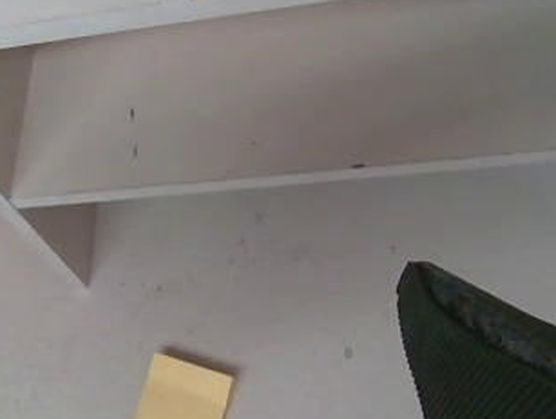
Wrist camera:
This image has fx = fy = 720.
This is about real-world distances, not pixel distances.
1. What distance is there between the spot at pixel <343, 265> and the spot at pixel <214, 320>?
8.8 cm
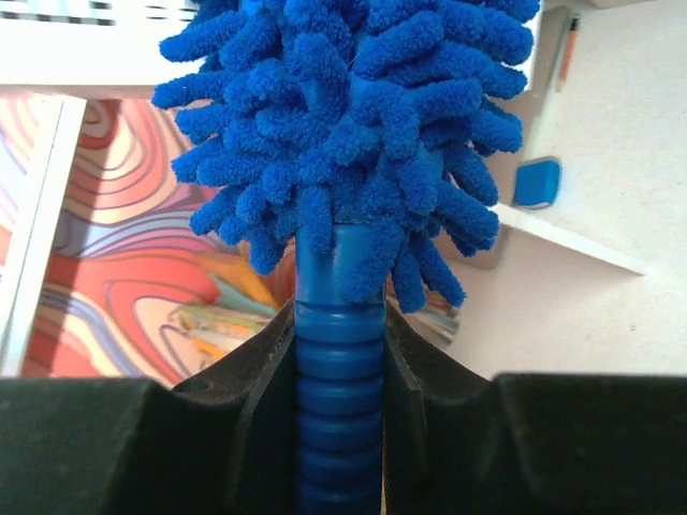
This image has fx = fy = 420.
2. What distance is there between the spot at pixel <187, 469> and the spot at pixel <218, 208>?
7.7 cm
